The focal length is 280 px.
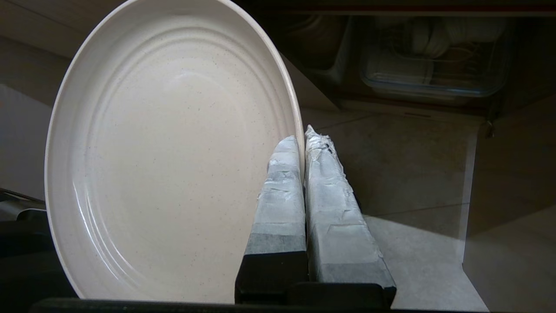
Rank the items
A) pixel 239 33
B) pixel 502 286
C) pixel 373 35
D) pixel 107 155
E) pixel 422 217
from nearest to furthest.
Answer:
pixel 239 33 < pixel 107 155 < pixel 502 286 < pixel 373 35 < pixel 422 217

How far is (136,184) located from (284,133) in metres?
0.116

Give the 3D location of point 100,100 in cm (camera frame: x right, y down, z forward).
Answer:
(-12.7, -4.1, 19.7)

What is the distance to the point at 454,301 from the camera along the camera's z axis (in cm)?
83.9

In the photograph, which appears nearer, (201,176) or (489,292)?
(201,176)

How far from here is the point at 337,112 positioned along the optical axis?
99.4 cm

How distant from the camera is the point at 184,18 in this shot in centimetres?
16.9

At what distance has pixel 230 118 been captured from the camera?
16.7 centimetres

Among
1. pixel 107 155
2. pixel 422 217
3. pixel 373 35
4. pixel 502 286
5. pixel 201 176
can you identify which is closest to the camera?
pixel 201 176

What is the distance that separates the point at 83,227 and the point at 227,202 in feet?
0.363

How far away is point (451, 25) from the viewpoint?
24.06 inches

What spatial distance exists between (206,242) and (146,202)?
0.053 meters

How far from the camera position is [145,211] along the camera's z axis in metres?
0.189

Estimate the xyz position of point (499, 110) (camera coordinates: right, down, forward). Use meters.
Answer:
(0.504, -0.110, 0.637)

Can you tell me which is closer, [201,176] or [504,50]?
[201,176]

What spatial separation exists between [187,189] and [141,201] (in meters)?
0.038

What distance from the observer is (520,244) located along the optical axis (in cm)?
48.1

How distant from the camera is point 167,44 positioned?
179 mm

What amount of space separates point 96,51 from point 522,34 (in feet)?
2.416

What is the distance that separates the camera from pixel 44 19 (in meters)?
0.474

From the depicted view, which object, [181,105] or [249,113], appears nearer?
[249,113]

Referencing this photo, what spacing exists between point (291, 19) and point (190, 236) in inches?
22.46

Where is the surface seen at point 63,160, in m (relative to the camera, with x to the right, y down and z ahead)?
(-0.154, 0.001, 0.197)
